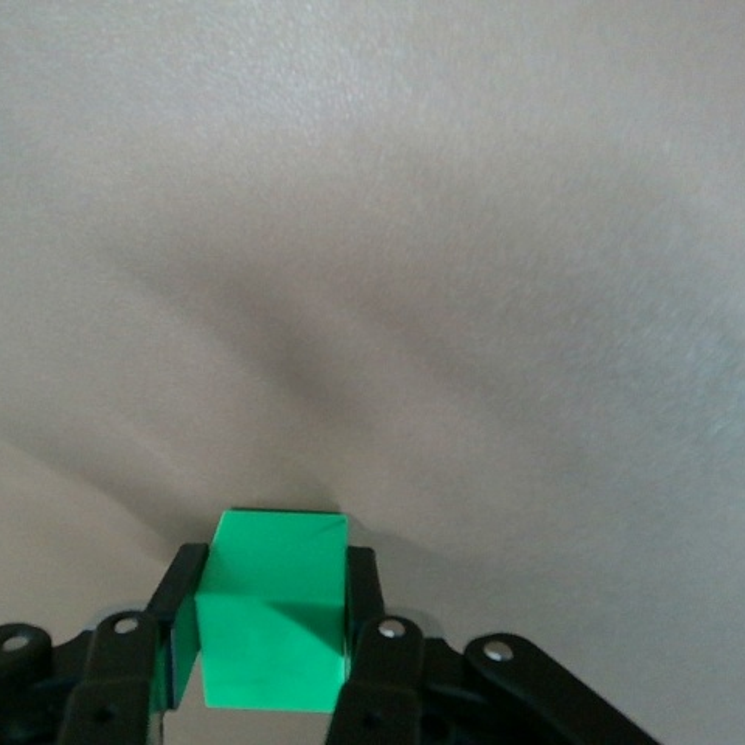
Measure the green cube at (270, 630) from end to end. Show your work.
True size ≈ 4.5 cm
Opposite edges: (270, 511), (270, 710)
Apparent size = 710 - 511 = 199 px
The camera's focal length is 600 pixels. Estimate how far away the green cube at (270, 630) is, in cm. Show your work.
Depth = focal length · true size / apparent size = 600 · 4.5 / 199 = 13.6 cm
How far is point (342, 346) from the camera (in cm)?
13.9
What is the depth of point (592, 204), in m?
0.121
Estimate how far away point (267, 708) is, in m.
0.136
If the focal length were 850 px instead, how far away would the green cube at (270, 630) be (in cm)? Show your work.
Depth = focal length · true size / apparent size = 850 · 4.5 / 199 = 19.2 cm
